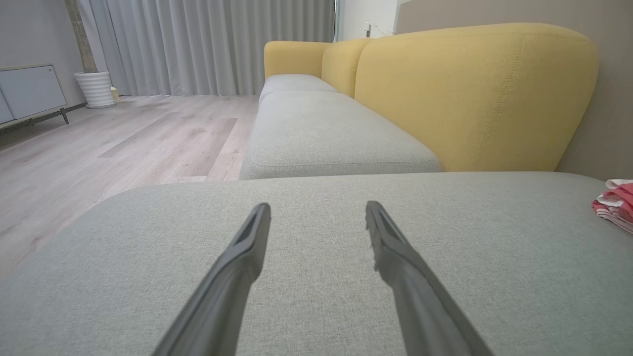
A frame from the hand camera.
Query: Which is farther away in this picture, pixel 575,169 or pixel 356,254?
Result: Pixel 575,169.
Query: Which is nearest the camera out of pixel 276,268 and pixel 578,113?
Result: Pixel 276,268.
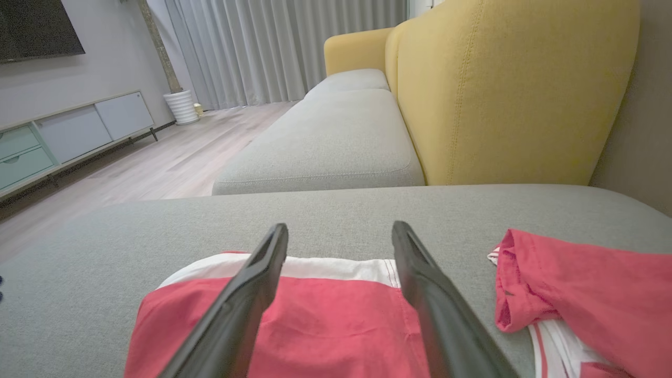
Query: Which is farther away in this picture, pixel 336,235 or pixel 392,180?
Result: Pixel 392,180.
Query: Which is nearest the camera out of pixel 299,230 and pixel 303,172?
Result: Pixel 299,230.
